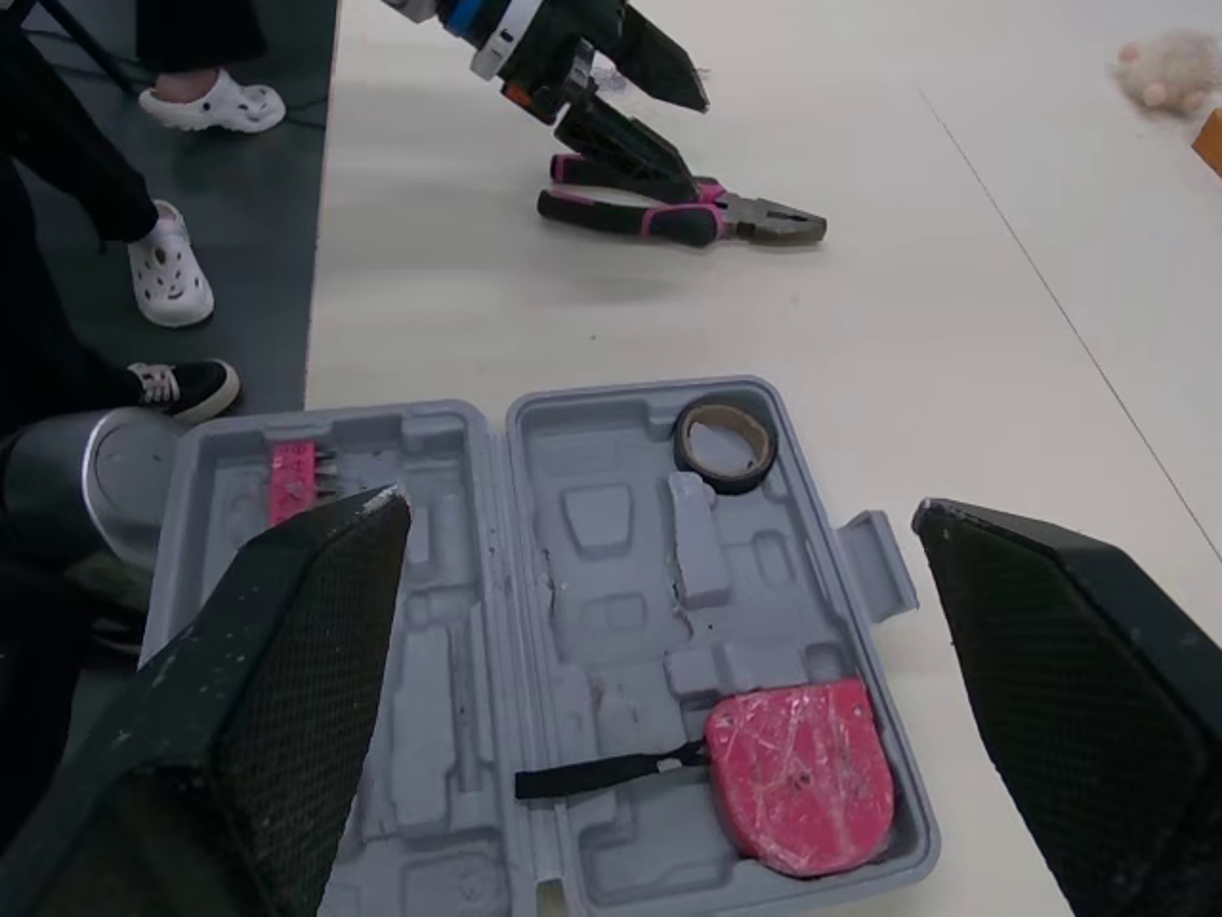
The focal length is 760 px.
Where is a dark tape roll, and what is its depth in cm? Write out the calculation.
Position in the image: (711, 411)
Opposite edges: (676, 422), (770, 469)
Span in pixels = √((770 − 676)² + (469 − 422)²) = 105 px
Real span ≈ 4.4 cm
Distance from the camera = focal length × real span / span in pixels = 760 × 4.4 / 105 = 31.8 cm
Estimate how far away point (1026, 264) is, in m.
0.423
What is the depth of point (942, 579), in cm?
9.8
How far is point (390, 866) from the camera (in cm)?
22.9
